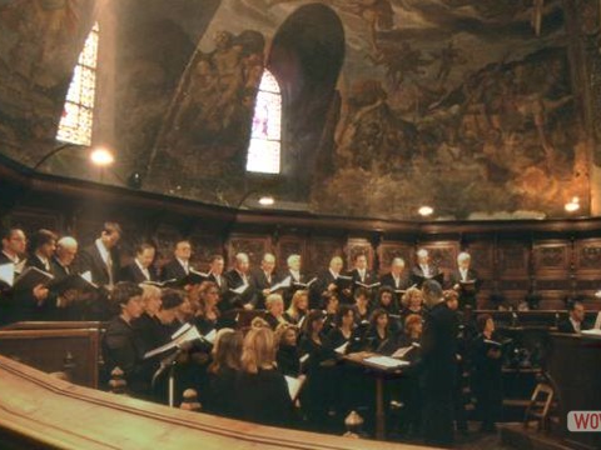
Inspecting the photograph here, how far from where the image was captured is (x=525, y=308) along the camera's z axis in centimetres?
1539

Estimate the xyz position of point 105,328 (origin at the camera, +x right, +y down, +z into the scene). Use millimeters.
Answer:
(-2031, 1077, 6031)

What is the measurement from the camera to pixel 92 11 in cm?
1096

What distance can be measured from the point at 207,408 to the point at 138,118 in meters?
10.1

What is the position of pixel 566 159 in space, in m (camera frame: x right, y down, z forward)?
(7.46, -1.85, 16.62)

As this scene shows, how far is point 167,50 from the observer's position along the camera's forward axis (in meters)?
13.9

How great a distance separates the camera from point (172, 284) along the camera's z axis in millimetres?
7943

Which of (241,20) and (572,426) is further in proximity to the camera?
(241,20)

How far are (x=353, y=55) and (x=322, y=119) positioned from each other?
6.56 feet

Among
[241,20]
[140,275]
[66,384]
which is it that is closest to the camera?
[66,384]

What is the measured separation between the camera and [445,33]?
54.8 ft

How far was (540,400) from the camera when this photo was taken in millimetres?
9599

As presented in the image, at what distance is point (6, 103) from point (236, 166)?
22.1ft

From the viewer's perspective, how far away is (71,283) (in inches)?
249

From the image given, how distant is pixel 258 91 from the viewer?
54.1 feet

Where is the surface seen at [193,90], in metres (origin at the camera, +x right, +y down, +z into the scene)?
(-2.71, -3.41, 14.71)

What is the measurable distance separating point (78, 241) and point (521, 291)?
38.4 ft

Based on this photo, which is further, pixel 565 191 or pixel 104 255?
pixel 565 191

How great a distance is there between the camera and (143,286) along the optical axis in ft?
20.7

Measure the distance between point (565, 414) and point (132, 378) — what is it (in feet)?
15.6

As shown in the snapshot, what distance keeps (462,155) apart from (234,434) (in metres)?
16.7

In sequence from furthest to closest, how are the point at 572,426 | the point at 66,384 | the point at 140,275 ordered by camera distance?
the point at 140,275 → the point at 572,426 → the point at 66,384
